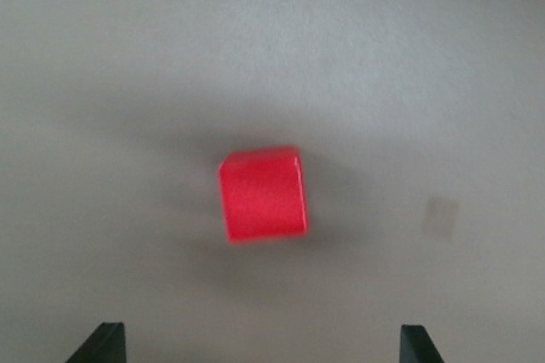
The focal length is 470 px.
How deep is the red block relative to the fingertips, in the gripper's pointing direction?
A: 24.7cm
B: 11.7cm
B
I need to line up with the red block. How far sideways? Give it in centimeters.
left by 0.8cm
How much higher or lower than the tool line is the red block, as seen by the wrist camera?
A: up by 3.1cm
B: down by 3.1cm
A
